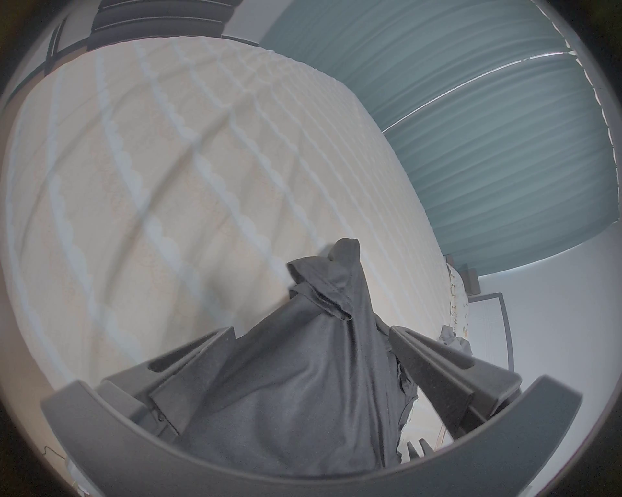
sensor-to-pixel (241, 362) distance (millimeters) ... 120
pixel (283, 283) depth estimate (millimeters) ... 176
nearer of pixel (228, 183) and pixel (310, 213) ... pixel (228, 183)
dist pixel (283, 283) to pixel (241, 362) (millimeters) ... 88
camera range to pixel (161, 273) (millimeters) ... 104
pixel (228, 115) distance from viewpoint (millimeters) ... 178
